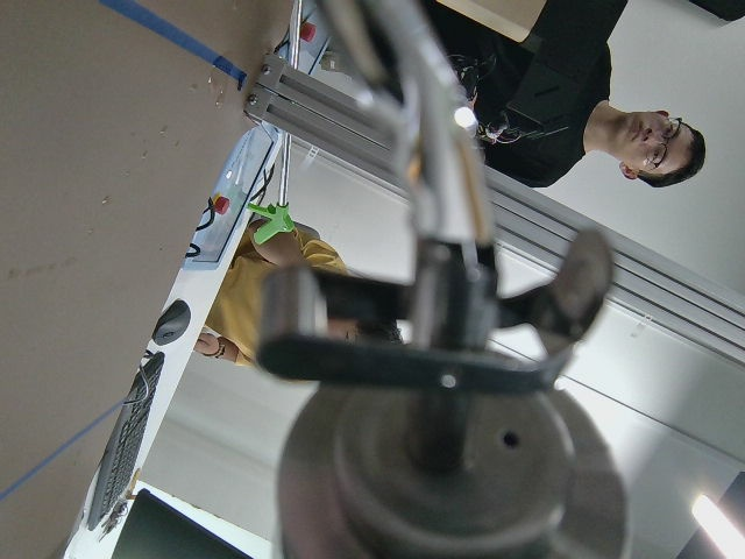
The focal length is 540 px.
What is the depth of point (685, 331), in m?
0.583
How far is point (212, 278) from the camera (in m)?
1.235
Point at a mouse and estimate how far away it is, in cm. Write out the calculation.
Position in the image: (171, 325)
Edge pixels: (158, 344), (186, 303)
Size in the image = sqrt((186 - 158)^2 + (344 - 303)^2) = 50 px
Physical size: about 9.2 cm
Distance = focal length * physical size / size in the image = 540 * 9.2 / 50 = 99.4 cm
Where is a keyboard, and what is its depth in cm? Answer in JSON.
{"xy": [120, 454], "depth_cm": 109.4}
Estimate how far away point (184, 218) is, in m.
0.562
